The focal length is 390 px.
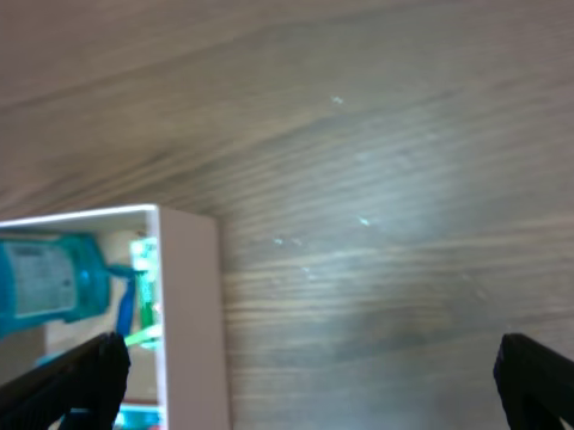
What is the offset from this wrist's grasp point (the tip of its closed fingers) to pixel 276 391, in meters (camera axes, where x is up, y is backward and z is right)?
(-0.113, -0.231, -0.013)

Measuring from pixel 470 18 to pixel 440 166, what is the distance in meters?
0.130

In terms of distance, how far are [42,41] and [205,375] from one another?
391 millimetres

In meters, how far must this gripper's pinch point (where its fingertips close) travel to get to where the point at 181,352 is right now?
0.193

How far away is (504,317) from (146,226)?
31.0cm

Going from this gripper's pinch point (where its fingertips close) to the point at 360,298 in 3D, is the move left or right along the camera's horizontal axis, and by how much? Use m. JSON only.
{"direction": "right", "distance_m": 0.056}

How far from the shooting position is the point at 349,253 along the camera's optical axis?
32.3 cm

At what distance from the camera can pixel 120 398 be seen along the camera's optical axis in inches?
3.77

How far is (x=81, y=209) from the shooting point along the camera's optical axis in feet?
1.283

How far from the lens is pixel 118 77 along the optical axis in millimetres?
397

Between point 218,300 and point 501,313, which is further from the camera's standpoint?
point 218,300

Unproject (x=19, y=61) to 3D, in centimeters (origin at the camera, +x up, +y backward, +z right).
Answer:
(16.6, -43.0, -28.8)

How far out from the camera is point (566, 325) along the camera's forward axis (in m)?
0.278

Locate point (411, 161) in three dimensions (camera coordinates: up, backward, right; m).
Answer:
(0.044, -0.318, 0.104)

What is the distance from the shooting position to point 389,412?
0.991 ft

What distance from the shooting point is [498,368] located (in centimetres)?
9.2

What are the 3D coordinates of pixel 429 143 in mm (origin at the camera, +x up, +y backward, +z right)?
(59, -316, 119)

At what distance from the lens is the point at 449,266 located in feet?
0.993

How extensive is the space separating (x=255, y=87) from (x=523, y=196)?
24.7cm

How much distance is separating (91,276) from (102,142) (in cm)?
13.5

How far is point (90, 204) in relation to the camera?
39.0 centimetres

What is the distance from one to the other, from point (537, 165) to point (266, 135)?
0.226m

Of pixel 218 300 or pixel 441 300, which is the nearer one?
pixel 441 300

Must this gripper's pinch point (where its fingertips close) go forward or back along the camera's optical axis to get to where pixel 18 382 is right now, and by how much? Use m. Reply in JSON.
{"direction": "back", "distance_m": 0.025}
